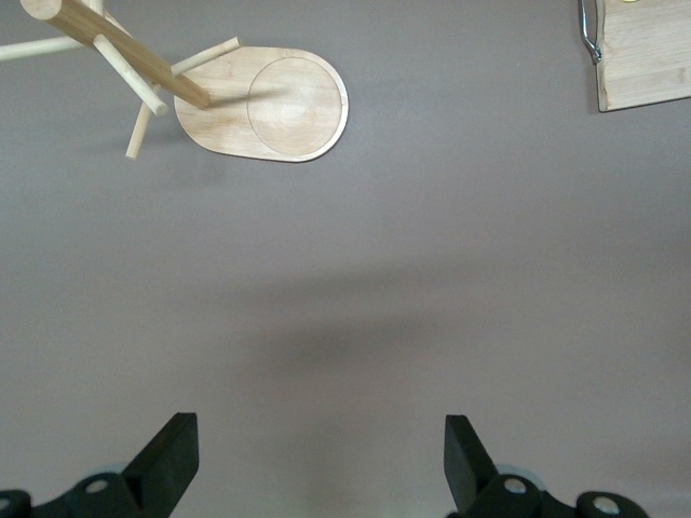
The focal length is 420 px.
More than 86 cm between the camera and the spot at x=265, y=231? Answer in JSON. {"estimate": false}
Please determine how far apart the spot at x=261, y=253 and the spot at x=241, y=362 are. Give it in cm. Answer in JSON. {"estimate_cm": 16.1}
How far back from the lens is the spot at x=624, y=264? Give it in cm. Answer in JSON. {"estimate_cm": 57.9}
From where this photo was taken, how far away is the spot at x=241, y=362? Give it in cm. Answer in JSON. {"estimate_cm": 59.5}
